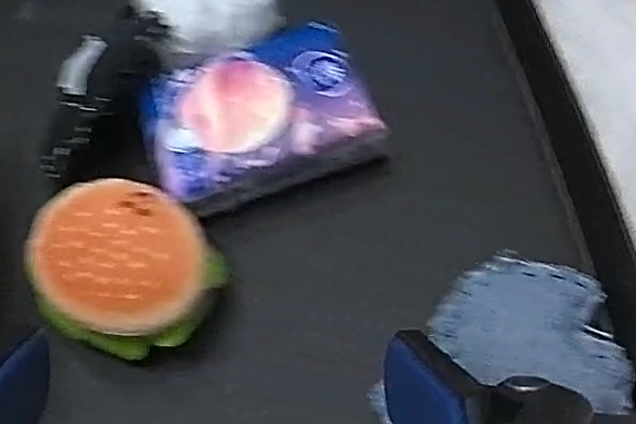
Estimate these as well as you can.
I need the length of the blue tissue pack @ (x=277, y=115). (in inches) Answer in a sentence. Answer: In the real world, the longest dimension of the blue tissue pack @ (x=277, y=115) is about 2.7 inches.
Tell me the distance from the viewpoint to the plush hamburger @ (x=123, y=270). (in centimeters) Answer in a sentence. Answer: From the lens, the plush hamburger @ (x=123, y=270) is about 23.1 centimeters away.
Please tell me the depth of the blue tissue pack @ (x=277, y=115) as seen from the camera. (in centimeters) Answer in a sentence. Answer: The range from the camera to the blue tissue pack @ (x=277, y=115) is 25.6 centimeters.
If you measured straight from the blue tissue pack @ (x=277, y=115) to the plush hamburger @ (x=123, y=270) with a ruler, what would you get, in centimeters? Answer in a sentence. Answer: The blue tissue pack @ (x=277, y=115) and the plush hamburger @ (x=123, y=270) are 6.8 centimeters apart.
